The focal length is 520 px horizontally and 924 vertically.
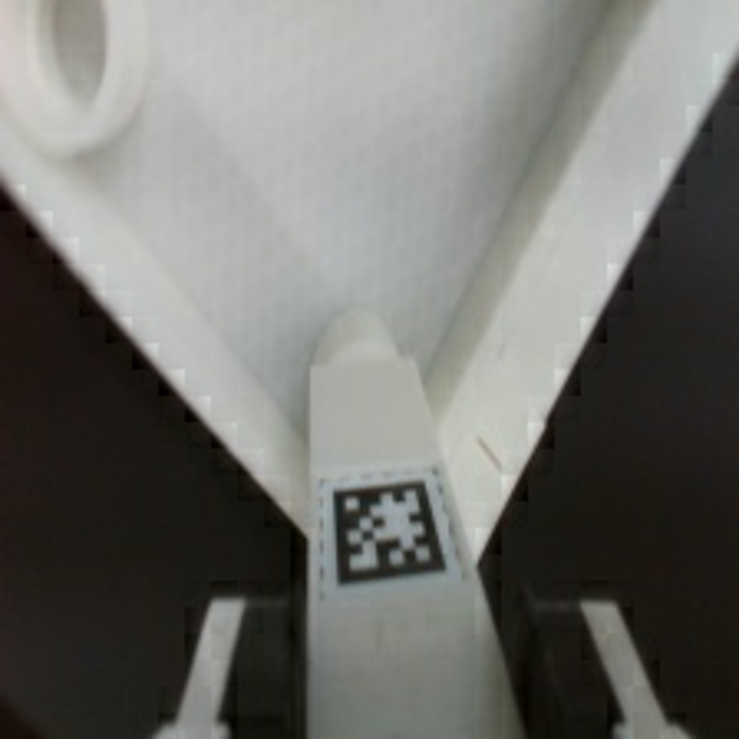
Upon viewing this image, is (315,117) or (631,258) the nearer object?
(315,117)

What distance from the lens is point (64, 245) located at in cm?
14.2

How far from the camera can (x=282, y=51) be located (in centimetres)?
16.5

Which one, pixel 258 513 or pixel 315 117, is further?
pixel 258 513

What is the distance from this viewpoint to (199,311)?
0.571 feet

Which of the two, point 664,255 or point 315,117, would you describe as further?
point 664,255

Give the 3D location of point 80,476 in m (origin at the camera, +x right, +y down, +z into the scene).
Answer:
(-0.101, 0.022, 0.180)

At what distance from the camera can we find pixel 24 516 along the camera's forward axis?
180mm

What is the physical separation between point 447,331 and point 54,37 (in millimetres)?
134

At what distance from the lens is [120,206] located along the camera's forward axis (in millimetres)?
166

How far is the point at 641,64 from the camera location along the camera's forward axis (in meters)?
0.153

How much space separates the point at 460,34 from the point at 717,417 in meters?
0.134

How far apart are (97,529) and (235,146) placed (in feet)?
0.298

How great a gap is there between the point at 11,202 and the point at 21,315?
0.020 meters

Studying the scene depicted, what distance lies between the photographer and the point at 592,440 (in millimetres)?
201

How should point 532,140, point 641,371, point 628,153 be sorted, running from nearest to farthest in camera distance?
point 628,153 → point 532,140 → point 641,371

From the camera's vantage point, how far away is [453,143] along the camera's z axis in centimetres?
17.5

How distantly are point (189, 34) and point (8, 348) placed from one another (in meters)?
0.084

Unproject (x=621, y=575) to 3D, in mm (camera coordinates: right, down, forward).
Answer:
(100, 48, 212)

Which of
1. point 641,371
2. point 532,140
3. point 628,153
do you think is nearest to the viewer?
point 628,153

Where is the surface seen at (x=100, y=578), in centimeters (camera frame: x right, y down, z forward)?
(-9.8, 4.3, 18.7)

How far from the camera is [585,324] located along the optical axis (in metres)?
0.163

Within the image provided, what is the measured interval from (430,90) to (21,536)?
0.540 ft
